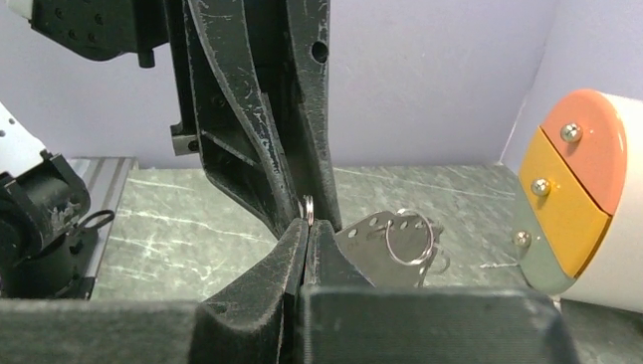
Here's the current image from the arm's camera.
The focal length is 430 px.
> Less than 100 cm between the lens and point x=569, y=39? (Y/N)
Y
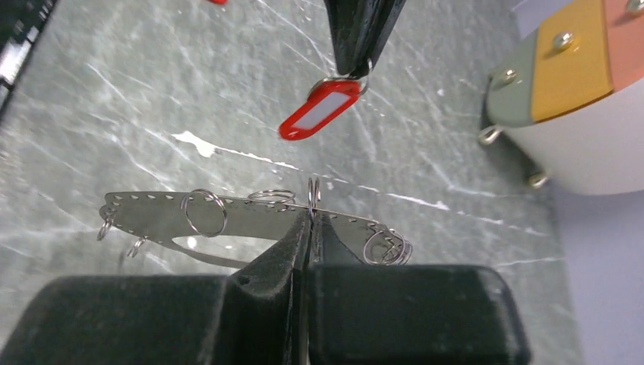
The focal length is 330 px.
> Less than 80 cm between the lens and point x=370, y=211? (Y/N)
Y
